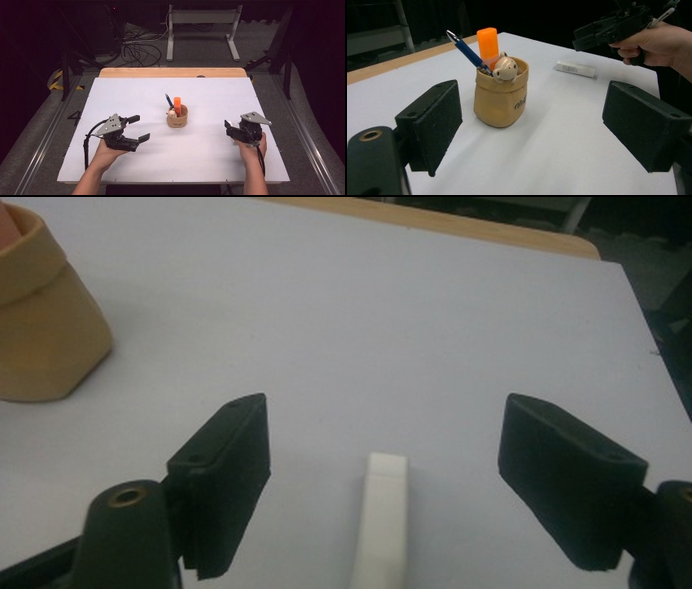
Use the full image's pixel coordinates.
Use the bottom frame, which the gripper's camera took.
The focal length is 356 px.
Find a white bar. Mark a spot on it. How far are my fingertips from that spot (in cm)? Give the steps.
Where the fingertips would meet: at (375, 413), depth: about 11.2 cm
White bar: at (384, 516), depth: about 14.1 cm
Forward = object depth - fingertip depth = 14.1 - 11.2 = 2.9 cm
Right of the fingertips: about 0.6 cm
Down from the fingertips: about 4.2 cm
Total distance = sqrt(forward^2 + right^2 + down^2) = sqrt(2.9^2 + 0.6^2 + 4.2^2) = 5.1 cm
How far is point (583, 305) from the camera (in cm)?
27.7
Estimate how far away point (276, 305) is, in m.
0.261
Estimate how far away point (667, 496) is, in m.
0.062
